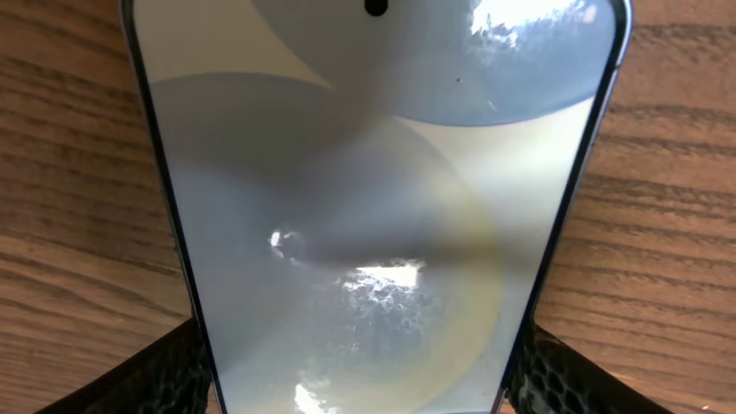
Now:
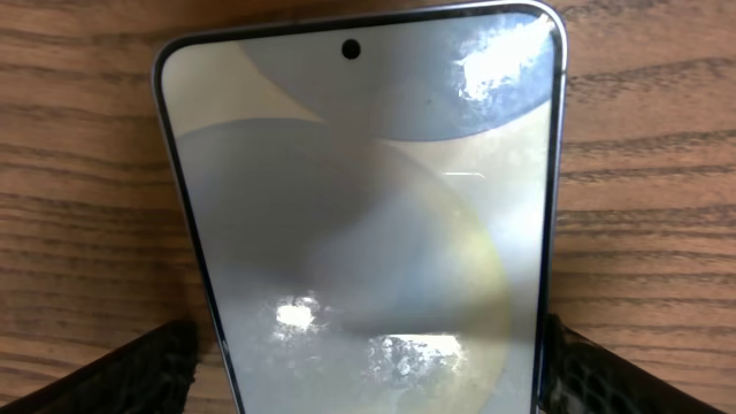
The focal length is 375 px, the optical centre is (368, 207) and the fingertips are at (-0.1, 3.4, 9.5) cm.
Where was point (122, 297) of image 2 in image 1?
[125, 203]
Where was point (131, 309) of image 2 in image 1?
[135, 218]
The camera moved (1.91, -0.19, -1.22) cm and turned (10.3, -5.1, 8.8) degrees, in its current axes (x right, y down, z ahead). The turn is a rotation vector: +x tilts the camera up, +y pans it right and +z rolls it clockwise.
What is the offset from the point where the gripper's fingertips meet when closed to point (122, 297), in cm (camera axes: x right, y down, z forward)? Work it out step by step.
In image 1: (125, 203)
Lens distortion: small
Corrected for the turn = (125, 203) rotated by (-10.3, 5.1, -8.8) degrees = (172, 303)
Parallax in x = 172 − 122 = 50 px
Pixels from centre = 172 − 368 = -196 px
Depth = (focal length × move right − pixels from centre × move ahead) / parallax = (375 × 1.91 − (-196) × (-1.22)) / 50 = (716.25 − 239.12) / 50 = 477.13 / 50 = 9.5 cm
Right of the camera = (x − centre x) × depth / focal length = (122 − 368) × 9.5 / 375 = -6.2 cm
Down from the camera = (y − centre y) × depth / focal length = (297 − 207) × 9.5 / 375 = 2.3 cm
Offset = (right, down, depth) − fingertips = (-6.2, 2.3, 9.5) − (-0.1, 3.4, 9.5) = (-6.1, -1.1, 0.0) cm
Between the fingers? no
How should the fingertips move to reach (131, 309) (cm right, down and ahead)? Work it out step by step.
In image 1: (135, 218)
Lens distortion: small
Corrected for the turn = (135, 218) rotated by (-10.3, 5.1, -8.8) degrees = (182, 317)
Parallax in x = 182 − 131 = 51 px
Pixels from centre = 182 − 368 = -186 px
Depth = (focal length × move right − pixels from centre × move ahead) / parallax = (375 × 1.91 − (-186) × (-1.22)) / 51 = (716.25 − 226.92) / 51 = 489.33 / 51 = 9.6 cm
Right of the camera = (x − centre x) × depth / focal length = (131 − 368) × 9.6 / 375 = -6.1 cm
Down from the camera = (y − centre y) × depth / focal length = (309 − 207) × 9.6 / 375 = 2.6 cm
Offset = (right, down, depth) − fingertips = (-6.1, 2.6, 9.6) − (-0.1, 3.4, 9.5) = (-6.0, -0.8, 0.1) cm
Between the fingers? no
